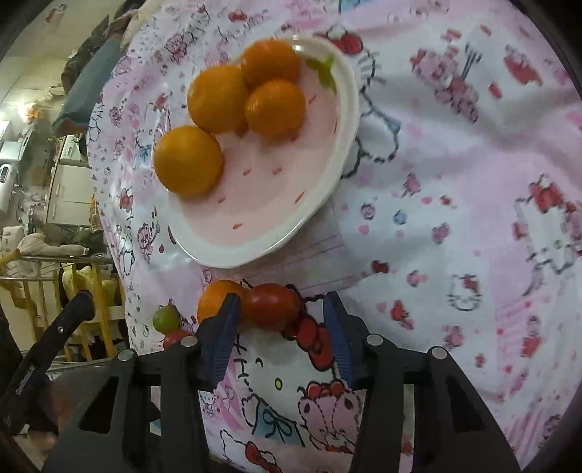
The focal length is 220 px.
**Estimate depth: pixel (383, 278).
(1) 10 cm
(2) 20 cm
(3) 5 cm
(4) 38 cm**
1

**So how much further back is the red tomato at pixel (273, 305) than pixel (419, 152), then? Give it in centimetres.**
3 cm

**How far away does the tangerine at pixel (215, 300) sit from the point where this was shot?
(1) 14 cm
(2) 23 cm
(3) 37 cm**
1

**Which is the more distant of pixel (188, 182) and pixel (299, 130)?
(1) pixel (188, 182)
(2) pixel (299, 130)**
1

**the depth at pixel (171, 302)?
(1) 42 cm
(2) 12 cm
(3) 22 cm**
3

